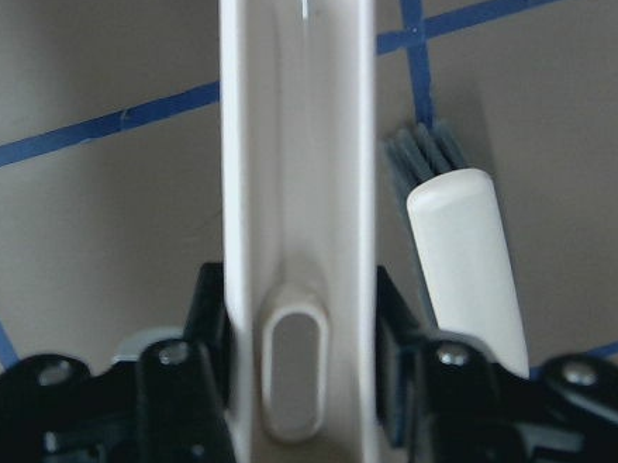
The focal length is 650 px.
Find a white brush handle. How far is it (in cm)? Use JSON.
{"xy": [455, 216], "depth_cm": 27.9}
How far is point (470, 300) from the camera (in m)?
0.291
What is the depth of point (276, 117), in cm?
14.3
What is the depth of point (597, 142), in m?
0.335
